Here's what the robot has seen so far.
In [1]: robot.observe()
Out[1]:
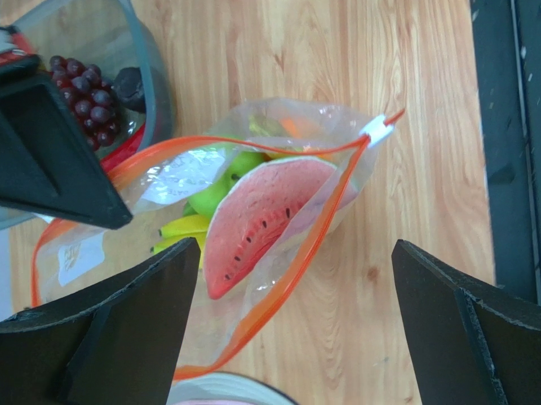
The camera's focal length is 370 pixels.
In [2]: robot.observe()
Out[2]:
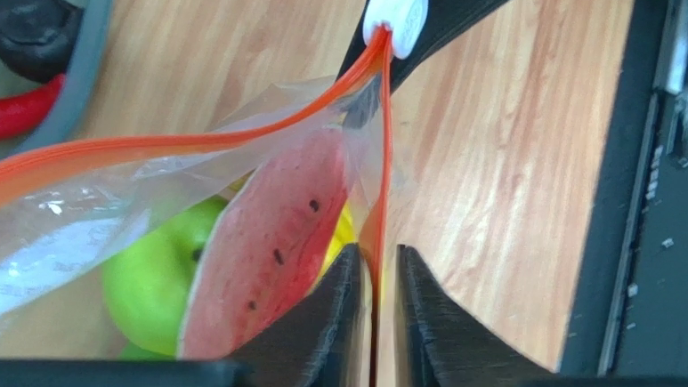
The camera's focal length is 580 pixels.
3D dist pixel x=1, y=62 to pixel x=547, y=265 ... 0.393 m.
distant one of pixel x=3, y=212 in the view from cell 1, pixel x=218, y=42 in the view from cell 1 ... Pixel x=3, y=212 in the view from cell 1.
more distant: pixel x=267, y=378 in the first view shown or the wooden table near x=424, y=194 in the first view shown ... Pixel x=267, y=378 in the first view shown.
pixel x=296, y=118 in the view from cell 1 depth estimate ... 0.406 m.
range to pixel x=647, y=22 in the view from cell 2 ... 0.438 m.
